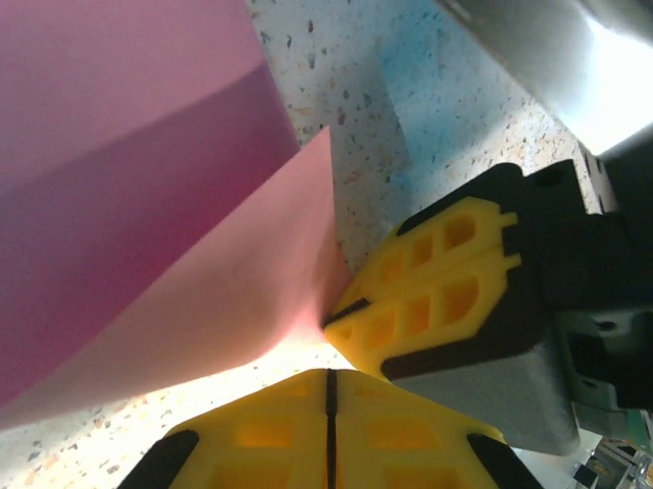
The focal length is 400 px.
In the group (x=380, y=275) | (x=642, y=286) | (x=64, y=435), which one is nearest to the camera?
(x=642, y=286)

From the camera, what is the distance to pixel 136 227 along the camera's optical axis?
79mm

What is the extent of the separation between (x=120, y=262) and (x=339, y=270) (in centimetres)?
6.1

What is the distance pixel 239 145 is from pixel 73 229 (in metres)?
0.036

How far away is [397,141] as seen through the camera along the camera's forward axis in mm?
119

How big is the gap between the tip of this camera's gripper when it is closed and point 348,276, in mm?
41

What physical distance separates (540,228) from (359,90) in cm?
5.6

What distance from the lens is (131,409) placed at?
0.092 meters

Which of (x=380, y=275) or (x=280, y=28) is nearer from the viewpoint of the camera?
(x=280, y=28)

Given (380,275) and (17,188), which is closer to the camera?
(17,188)

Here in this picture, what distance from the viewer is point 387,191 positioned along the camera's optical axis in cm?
12.4

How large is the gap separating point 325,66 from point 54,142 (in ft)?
0.195

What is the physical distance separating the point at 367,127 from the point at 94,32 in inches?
2.65

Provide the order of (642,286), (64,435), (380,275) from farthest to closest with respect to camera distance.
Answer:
1. (380,275)
2. (64,435)
3. (642,286)

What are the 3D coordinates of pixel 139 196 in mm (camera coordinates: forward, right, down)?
(78, -37, -9)

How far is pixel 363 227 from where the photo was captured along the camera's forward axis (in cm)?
12.2

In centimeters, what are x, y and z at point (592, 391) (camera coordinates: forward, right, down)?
(8.3, 5.6, 3.1)

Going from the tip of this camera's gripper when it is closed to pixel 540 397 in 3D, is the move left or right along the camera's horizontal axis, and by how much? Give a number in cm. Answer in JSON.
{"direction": "right", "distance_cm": 4.1}

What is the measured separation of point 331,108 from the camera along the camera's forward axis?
0.327ft

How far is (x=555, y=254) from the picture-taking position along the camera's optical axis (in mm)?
75

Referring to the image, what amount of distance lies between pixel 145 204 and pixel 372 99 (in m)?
0.065

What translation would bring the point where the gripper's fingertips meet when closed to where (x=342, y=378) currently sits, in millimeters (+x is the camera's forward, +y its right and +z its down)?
(-11, 2, -6)

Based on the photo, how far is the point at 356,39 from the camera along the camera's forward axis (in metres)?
0.097

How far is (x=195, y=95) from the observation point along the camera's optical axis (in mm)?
78

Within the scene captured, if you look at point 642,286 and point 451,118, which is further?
point 451,118

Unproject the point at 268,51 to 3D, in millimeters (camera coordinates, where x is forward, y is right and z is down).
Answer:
(84, -12, -41)

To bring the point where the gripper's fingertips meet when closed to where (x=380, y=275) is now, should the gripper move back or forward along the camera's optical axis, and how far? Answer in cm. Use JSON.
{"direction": "forward", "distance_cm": 2.2}
